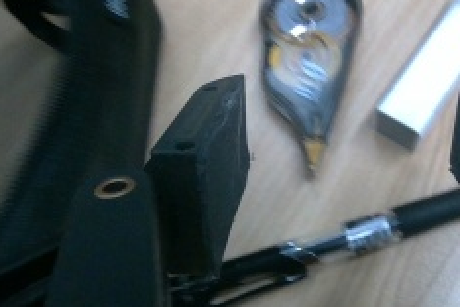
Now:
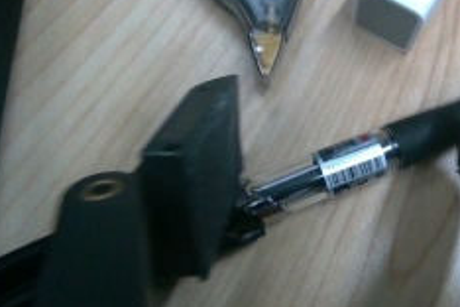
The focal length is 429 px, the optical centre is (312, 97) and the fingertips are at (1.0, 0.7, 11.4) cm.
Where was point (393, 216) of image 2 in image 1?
[398, 272]
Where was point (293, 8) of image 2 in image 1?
[332, 119]
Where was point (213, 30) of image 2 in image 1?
[277, 134]
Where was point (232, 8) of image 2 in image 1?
[290, 120]
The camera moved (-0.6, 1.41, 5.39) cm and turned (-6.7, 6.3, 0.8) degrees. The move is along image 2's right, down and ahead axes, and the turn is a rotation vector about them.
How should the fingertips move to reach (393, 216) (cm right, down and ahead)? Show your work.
In image 1: (398, 272)
Lens distortion: small
With the camera's turn undone = (398, 272) rotated by (6.7, -6.3, -0.8) degrees = (349, 213)
Shift in x = 349 − 393 = -44 px
Pixels from centre = 349 − 312 = 37 px
Depth = (focal length × move right − pixels from centre × move ahead) ÷ shift = (429 × (-0.6) − 37 × 5.39) ÷ (-44) = (-257.4 − 199.43) ÷ (-44) = -456.83 ÷ (-44) = 10.4 cm
Right of the camera = (x − centre x) × depth ÷ focal length = (393 − 312) × 10.4 ÷ 429 = 2.0 cm
Down from the camera = (y − centre y) × depth ÷ focal length = (216 − 97) × 10.4 ÷ 429 = 2.9 cm
Offset = (right, down, depth) − fingertips = (2.0, 2.9, 10.4) − (1.0, 0.7, 11.4) = (1.0, 2.2, -1.0) cm
Between the fingers? maybe
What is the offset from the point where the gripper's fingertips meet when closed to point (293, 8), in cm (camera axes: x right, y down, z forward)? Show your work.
In image 1: (332, 119)
Lens distortion: small
With the camera's turn undone = (332, 119) rotated by (6.7, -6.3, -0.8) degrees = (285, 69)
Shift in y = 69 − 8 = 61 px
Pixels from centre = 69 − 97 = -28 px
Depth = (focal length × move down − pixels from centre × move ahead) ÷ shift = (429 × 1.41 − (-28) × 5.39) ÷ 61 = (604.89 − (-150.92)) ÷ 61 = 755.81 ÷ 61 = 12.4 cm
Right of the camera = (x − centre x) × depth ÷ focal length = (293 − 312) × 12.4 ÷ 429 = -0.5 cm
Down from the camera = (y − centre y) × depth ÷ focal length = (8 − 97) × 12.4 ÷ 429 = -2.6 cm
Offset = (right, down, depth) − fingertips = (-0.5, -2.6, 12.4) − (1.0, 0.7, 11.4) = (-1.5, -3.3, 1.0) cm
Between the fingers? no
